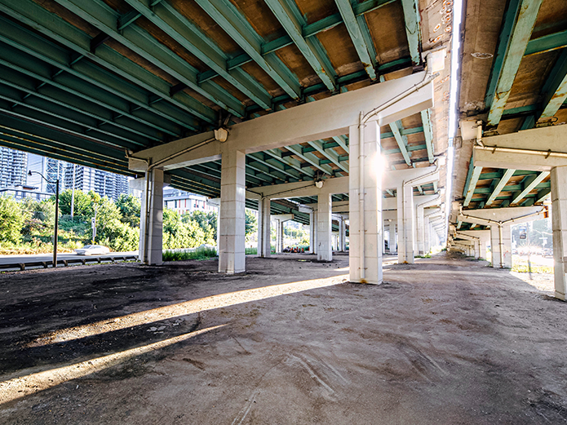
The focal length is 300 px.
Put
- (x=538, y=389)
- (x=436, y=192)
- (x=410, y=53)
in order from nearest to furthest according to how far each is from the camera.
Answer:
(x=538, y=389), (x=410, y=53), (x=436, y=192)

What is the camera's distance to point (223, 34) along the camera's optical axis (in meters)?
9.27

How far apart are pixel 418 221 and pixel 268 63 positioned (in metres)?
34.6

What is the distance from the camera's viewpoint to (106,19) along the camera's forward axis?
306 inches

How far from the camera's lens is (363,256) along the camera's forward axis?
12120mm

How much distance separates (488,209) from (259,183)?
19.8m

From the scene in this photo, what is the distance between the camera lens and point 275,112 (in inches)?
553

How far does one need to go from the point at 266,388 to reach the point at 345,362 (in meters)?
1.35

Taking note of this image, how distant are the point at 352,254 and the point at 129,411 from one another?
10.5 meters

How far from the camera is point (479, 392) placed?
11.9ft

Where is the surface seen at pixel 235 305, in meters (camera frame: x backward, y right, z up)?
(-7.53, -1.30, -2.36)

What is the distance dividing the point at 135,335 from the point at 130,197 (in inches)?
2439

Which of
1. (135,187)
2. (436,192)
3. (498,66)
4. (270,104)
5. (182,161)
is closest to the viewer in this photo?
(498,66)

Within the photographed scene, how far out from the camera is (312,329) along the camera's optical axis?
18.8 feet

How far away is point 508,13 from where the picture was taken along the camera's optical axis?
5.75m

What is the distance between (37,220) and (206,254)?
33161mm

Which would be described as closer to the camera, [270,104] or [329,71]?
[329,71]

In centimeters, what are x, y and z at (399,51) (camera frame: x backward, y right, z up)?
(-1069, 378, 546)

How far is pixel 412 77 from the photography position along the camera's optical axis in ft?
37.4

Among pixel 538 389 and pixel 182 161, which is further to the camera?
pixel 182 161

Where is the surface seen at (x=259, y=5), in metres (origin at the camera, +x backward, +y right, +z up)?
(-8.26, -0.77, 5.82)

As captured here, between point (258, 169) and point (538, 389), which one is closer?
point (538, 389)

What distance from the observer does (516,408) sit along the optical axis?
10.9ft
